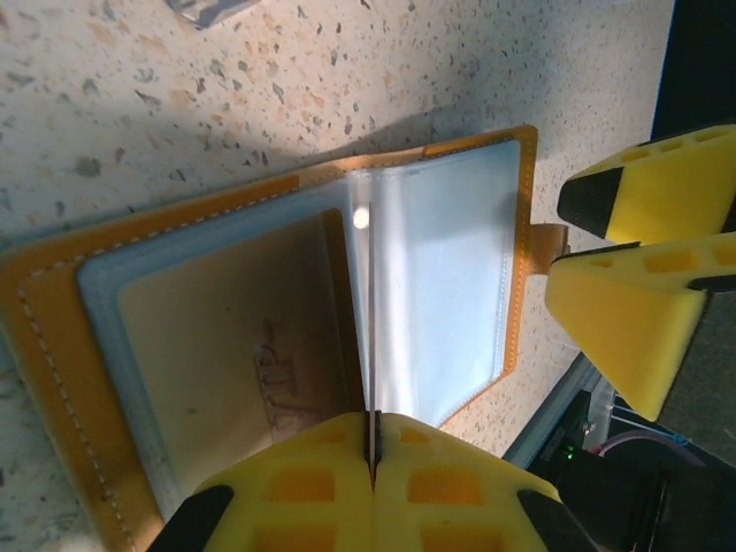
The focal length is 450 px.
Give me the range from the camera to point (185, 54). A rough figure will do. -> 0.08 m
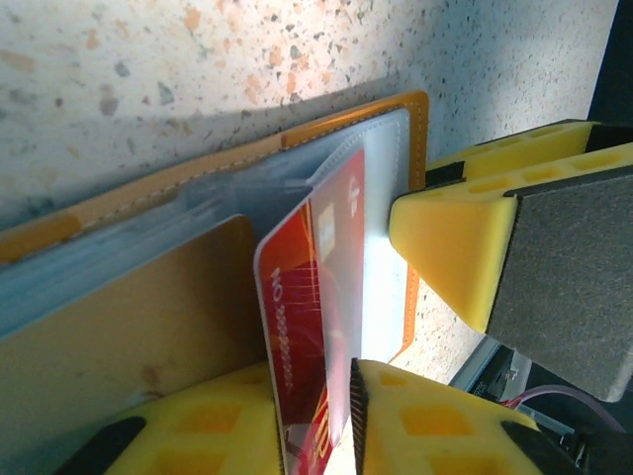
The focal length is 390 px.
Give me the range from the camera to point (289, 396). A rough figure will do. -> 0.08 m
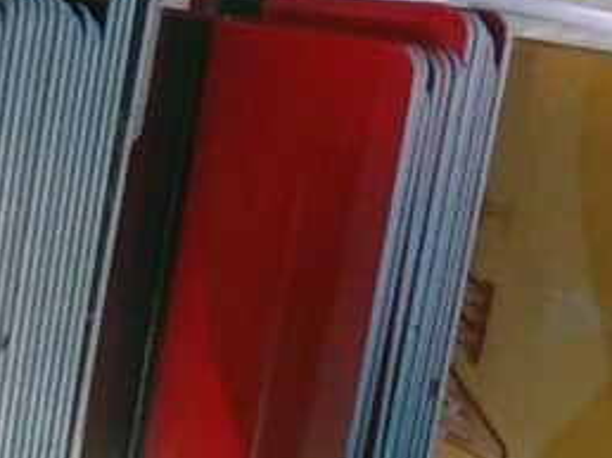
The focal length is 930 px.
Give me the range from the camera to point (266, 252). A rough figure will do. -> 0.10 m
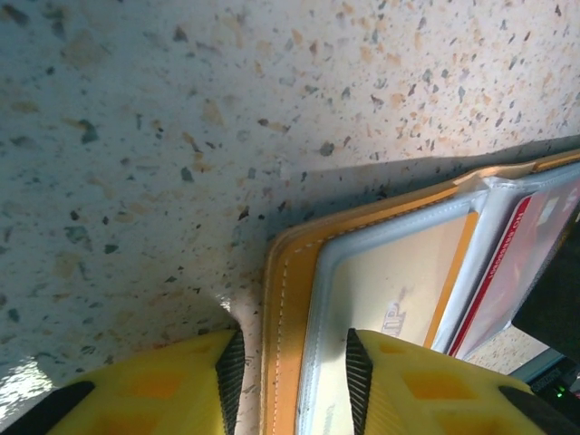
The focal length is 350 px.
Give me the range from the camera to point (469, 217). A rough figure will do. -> 0.10 m
